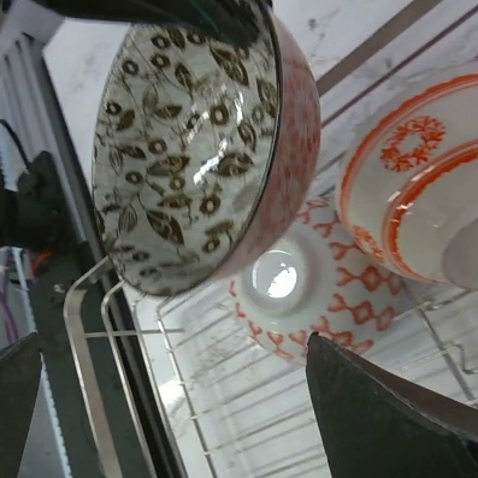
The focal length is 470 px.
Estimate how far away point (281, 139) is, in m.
0.13
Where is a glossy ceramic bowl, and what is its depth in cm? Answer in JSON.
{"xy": [452, 195], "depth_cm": 19.4}
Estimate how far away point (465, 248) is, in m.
0.20
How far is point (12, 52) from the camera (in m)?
0.68
